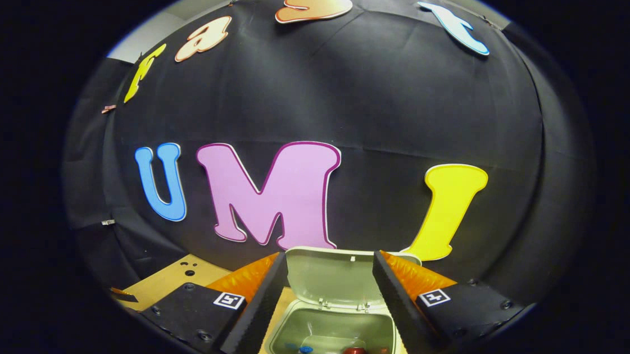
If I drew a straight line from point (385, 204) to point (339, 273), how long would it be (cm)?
18.0
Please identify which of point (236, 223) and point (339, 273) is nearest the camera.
point (339, 273)
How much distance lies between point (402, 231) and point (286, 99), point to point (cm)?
37.7
